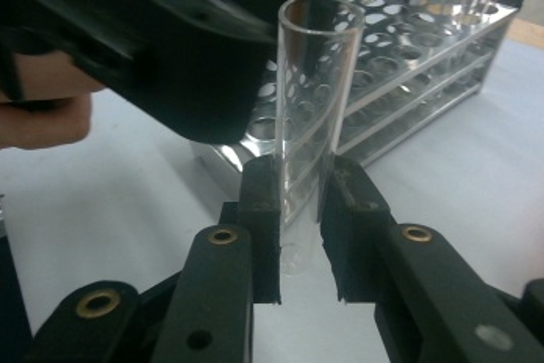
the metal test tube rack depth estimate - 9 inches.
